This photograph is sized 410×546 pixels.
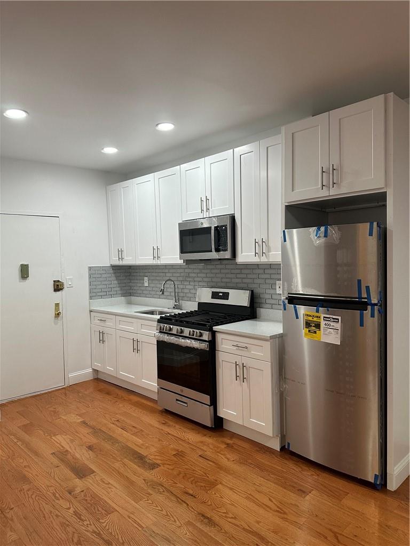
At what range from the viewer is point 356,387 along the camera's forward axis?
8.13 feet

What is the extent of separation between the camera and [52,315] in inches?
180

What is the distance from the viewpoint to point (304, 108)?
3.04 metres

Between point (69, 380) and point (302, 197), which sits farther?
point (69, 380)

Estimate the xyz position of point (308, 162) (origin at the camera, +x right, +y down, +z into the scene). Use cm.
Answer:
(73, -78, 276)

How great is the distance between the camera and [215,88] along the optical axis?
265cm

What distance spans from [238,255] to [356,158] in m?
1.31

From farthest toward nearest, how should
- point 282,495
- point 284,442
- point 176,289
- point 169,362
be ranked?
point 176,289 → point 169,362 → point 284,442 → point 282,495

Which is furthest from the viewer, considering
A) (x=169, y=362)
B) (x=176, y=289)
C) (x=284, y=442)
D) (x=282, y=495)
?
(x=176, y=289)

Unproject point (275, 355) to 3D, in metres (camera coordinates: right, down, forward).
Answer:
(0.53, 0.62, 2.93)

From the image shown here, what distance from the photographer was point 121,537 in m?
2.11

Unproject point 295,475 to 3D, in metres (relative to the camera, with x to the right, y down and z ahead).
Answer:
(0.61, 1.37, 2.64)

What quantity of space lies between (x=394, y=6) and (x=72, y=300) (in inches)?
165

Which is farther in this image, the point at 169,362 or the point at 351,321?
the point at 169,362

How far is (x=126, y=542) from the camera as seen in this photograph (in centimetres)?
207

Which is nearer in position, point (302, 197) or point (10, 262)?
point (302, 197)

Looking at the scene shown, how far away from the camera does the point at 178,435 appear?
328 cm

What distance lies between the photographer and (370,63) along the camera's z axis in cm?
235

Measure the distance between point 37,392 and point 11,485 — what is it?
1.91 metres

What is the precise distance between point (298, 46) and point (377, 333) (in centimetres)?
171

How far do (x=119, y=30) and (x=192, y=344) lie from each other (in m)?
2.36

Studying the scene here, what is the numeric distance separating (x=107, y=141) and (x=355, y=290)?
2693 mm

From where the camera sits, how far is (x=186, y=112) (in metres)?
3.09
